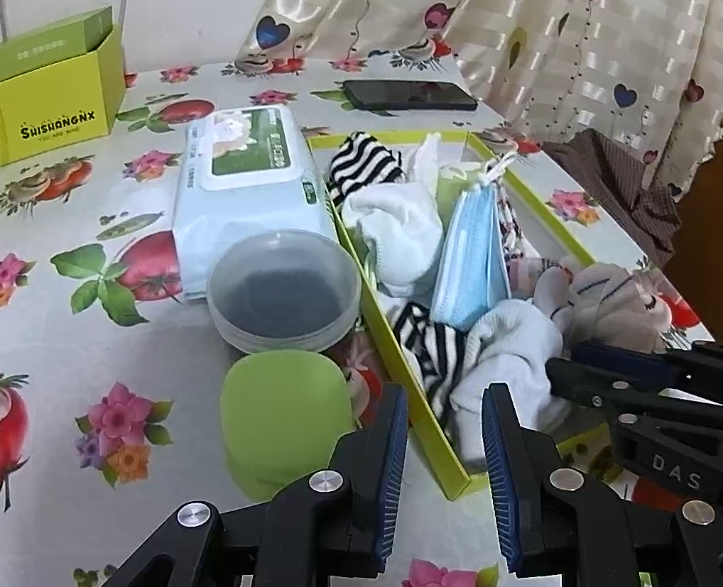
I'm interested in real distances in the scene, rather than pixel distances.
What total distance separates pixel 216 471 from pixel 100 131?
391mm

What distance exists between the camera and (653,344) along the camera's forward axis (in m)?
0.20

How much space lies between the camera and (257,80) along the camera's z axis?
1.680 feet

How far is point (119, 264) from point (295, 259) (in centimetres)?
15.4

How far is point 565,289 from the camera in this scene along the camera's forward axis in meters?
0.22

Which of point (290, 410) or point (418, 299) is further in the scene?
point (418, 299)

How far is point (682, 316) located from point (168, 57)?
26.90 inches

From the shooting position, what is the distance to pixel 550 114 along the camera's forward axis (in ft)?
2.41

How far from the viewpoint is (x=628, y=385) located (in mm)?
157

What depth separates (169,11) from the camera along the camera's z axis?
465 mm

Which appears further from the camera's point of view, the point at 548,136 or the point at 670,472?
the point at 548,136

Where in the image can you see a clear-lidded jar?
[284,289]

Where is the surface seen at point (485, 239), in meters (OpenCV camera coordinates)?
(0.066, -0.029, 0.227)

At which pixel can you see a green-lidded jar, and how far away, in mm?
(284, 414), 148 mm

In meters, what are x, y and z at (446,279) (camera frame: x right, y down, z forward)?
(0.044, -0.007, 0.223)

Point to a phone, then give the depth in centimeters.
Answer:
(408, 94), 49.5 centimeters

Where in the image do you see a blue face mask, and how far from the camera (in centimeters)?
(472,258), 22.5 centimeters

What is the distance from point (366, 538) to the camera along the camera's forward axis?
0.07 meters

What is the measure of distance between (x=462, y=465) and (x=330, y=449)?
72 mm

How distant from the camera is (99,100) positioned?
36.6 centimetres

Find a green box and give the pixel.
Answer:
(18,108)

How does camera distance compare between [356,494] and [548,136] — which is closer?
[356,494]

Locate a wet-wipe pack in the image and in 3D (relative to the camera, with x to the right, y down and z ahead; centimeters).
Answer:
(248, 172), at (-6.7, -6.9, 24.2)
